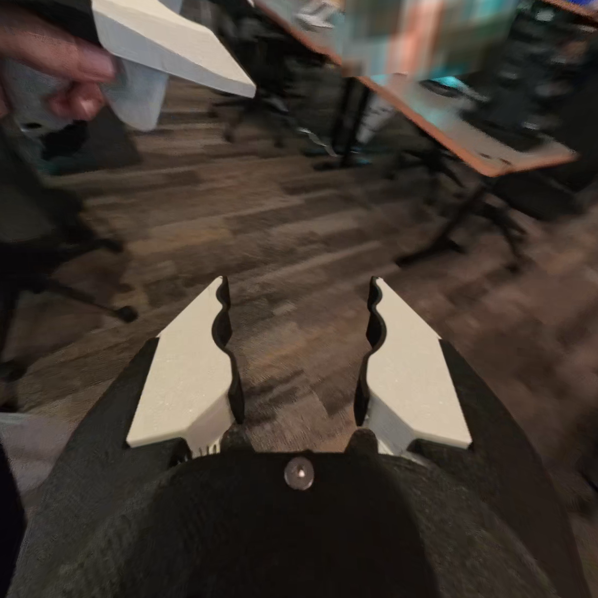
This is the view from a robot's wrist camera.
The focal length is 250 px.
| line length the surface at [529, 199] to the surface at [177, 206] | 2.0 m |
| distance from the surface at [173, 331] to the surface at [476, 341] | 1.7 m |
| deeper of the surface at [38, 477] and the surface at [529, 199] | the surface at [529, 199] |
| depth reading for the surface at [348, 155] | 2.0 m |
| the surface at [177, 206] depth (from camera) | 1.5 m |
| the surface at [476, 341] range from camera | 1.4 m |
